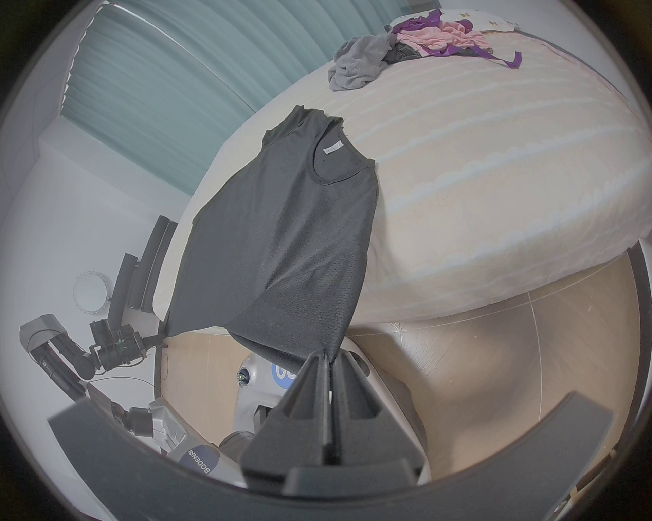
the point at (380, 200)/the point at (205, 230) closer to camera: the point at (380, 200)
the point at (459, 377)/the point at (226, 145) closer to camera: the point at (459, 377)
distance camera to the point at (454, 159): 14 cm
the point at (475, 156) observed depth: 13 cm
